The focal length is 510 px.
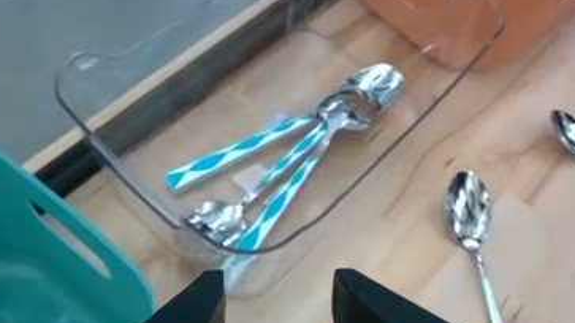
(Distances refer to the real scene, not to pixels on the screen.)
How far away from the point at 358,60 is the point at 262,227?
189 mm

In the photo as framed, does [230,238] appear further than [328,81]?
No

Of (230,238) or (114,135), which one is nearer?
(230,238)

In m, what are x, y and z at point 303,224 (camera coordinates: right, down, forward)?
(0.010, 0.044, 0.363)

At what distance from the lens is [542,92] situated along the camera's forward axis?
0.46 meters

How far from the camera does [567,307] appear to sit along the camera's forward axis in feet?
1.16

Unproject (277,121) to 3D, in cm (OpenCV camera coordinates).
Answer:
(-0.9, -3.1, 41.1)

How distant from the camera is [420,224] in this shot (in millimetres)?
378

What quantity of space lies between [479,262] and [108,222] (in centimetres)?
25.9

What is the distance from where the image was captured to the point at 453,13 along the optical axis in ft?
1.36

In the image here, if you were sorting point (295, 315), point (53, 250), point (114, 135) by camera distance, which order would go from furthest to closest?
1. point (114, 135)
2. point (295, 315)
3. point (53, 250)

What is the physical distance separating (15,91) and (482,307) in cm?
143.2

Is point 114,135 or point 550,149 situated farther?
point 550,149

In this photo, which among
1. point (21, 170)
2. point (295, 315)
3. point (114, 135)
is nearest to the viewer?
point (21, 170)

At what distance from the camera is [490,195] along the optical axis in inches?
15.69

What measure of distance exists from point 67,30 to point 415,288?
151.0 cm

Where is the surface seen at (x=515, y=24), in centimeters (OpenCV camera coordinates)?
(16.5, -9.9, 40.3)

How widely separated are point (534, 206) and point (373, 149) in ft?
0.41

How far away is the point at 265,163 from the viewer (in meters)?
0.38

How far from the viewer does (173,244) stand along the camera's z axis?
1.129 ft

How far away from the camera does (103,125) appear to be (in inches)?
14.64

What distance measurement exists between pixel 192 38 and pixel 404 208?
0.731 ft

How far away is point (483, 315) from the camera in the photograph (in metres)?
0.34
